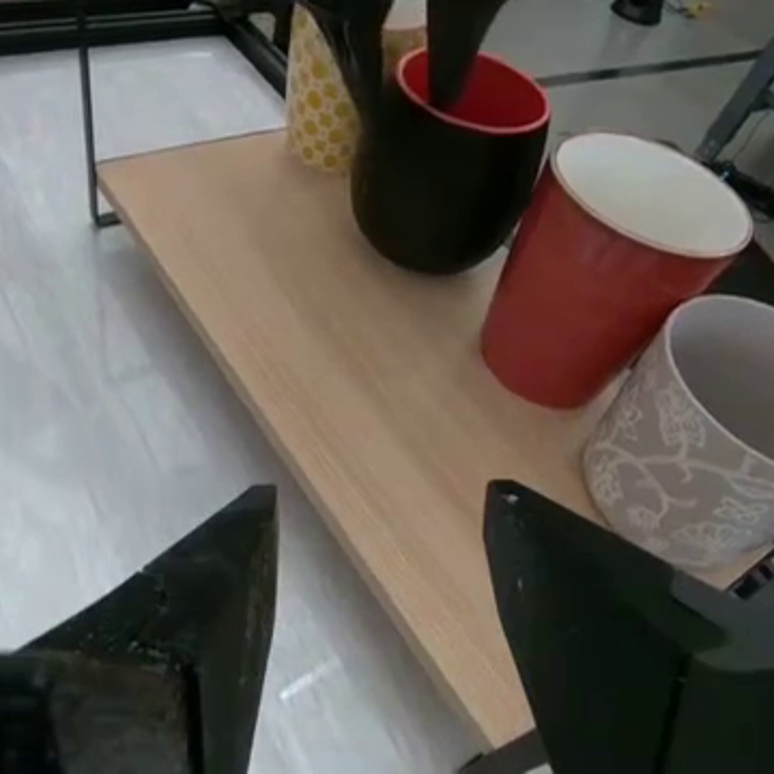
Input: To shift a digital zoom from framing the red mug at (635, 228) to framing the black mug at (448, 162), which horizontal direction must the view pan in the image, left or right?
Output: Left.
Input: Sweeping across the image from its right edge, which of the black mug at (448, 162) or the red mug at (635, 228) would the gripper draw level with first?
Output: The red mug.
